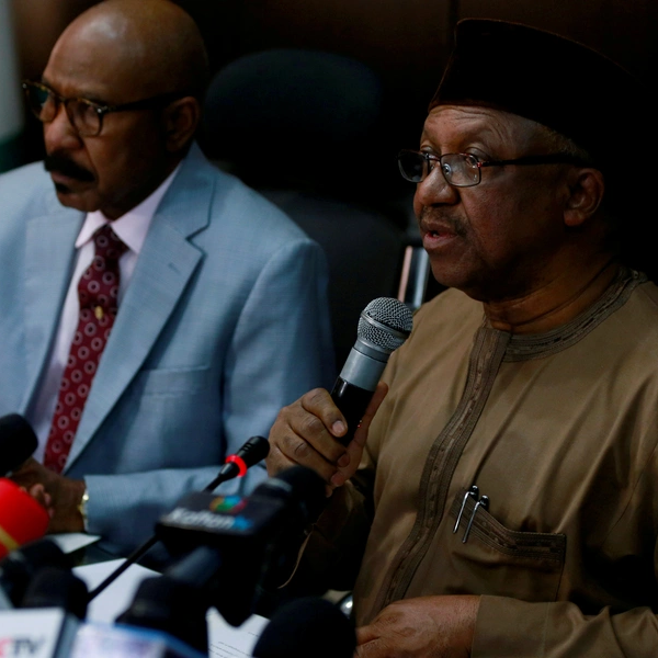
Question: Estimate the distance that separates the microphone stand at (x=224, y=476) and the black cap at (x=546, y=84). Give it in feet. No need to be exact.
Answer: 2 ft

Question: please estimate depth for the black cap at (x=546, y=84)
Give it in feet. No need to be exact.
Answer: 5 ft

